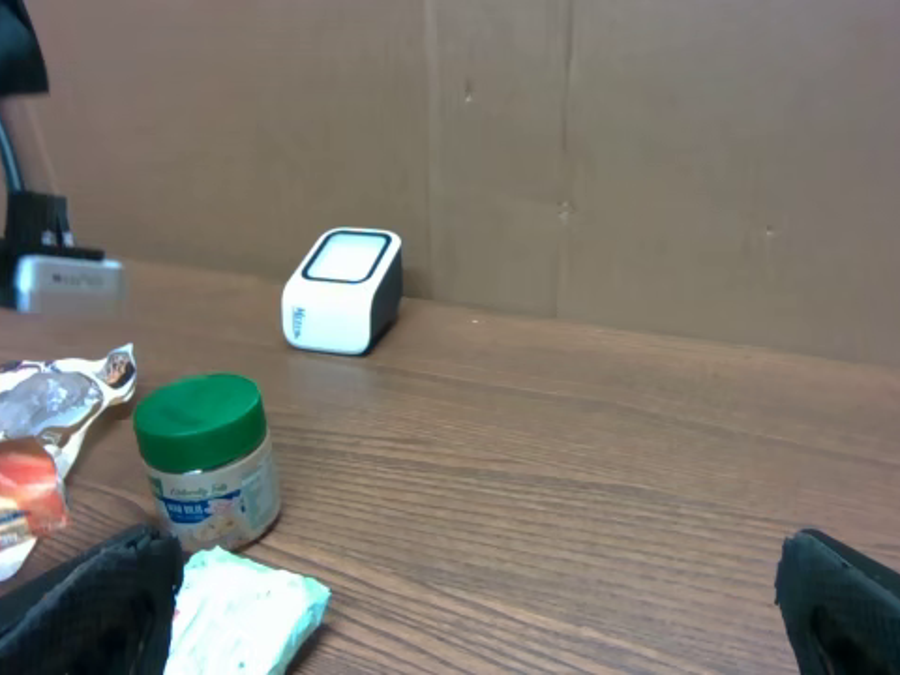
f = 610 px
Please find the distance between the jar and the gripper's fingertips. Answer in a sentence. From the fingertips, the distance to the jar comes to 272 millimeters.
